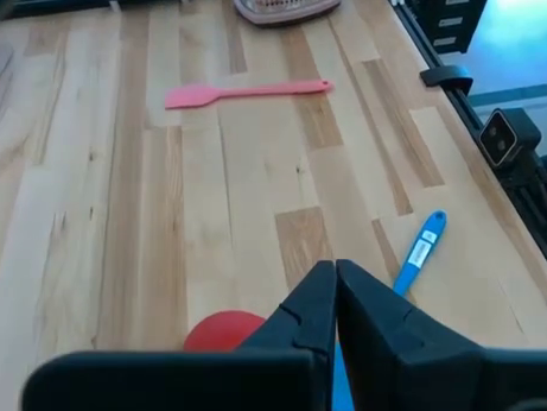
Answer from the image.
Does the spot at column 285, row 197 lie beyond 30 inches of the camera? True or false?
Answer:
False
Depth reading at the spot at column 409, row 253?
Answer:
About 13 inches from the camera.
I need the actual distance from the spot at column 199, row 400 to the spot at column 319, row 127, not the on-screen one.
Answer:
Approximately 17 inches.
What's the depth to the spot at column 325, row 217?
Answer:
15 inches from the camera.
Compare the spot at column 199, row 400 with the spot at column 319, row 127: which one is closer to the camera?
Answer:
That would be the spot at column 199, row 400.
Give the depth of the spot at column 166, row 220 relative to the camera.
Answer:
The camera is 15 inches from the spot at column 166, row 220.
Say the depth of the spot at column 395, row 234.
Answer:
About 14 inches.
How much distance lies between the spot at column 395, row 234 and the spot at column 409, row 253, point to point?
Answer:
The distance is about 1 inch.
